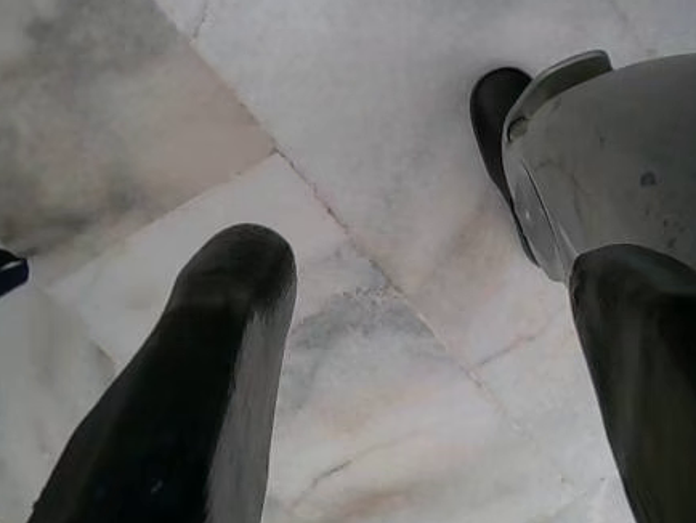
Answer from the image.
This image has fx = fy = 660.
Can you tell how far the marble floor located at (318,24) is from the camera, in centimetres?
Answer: 57.6 centimetres
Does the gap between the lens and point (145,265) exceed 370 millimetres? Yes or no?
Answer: yes
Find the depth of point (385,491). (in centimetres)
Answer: 71.9 centimetres
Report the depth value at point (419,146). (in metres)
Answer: 0.597 metres
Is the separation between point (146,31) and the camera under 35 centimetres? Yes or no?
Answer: no
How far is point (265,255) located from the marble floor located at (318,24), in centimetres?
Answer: 52.4 centimetres
